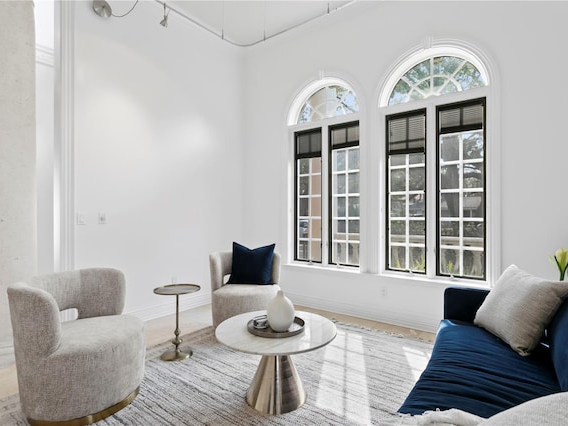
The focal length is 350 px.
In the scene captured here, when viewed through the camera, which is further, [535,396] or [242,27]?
[242,27]

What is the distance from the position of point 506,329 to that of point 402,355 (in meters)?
1.16

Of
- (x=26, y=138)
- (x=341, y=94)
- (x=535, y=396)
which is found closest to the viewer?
(x=535, y=396)

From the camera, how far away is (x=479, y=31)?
330 centimetres

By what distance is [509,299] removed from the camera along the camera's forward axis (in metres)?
2.00

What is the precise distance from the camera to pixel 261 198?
5.03 meters

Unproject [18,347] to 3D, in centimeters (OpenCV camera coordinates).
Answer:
(-144, 73, 198)

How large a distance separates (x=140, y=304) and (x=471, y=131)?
12.9 feet

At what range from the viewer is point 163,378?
2.56 meters

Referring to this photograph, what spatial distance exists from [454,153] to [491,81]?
0.74m

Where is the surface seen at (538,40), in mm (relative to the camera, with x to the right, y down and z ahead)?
(2224, -1507, 3003)

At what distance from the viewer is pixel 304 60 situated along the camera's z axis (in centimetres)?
458

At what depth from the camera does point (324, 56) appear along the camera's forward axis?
4394 mm

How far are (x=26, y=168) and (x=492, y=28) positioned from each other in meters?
4.27

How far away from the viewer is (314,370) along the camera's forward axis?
2655mm

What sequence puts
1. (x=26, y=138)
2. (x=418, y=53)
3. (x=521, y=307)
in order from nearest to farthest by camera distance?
(x=521, y=307)
(x=26, y=138)
(x=418, y=53)

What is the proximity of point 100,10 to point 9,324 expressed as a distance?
2.99m

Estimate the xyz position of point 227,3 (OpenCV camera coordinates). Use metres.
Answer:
(-0.64, -2.37, 4.03)

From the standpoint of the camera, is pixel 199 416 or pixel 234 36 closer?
pixel 199 416

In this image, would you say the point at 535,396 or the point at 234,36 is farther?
the point at 234,36

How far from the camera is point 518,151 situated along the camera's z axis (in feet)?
10.2

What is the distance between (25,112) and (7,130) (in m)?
0.20

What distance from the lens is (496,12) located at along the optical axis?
3196 millimetres
